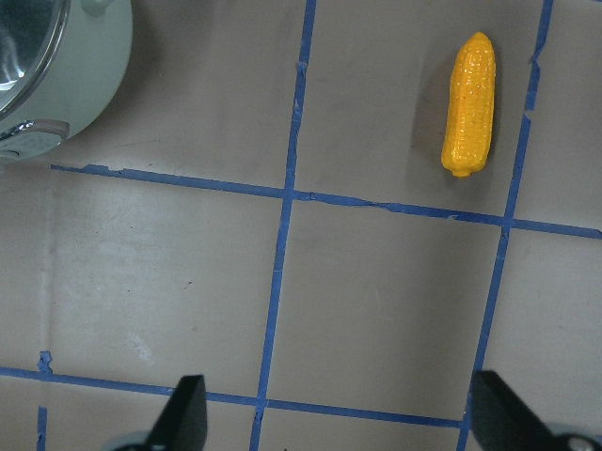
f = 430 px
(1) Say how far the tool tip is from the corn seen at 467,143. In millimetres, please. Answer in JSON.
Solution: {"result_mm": 325}
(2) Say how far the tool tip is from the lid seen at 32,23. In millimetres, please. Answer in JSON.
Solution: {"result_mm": 427}
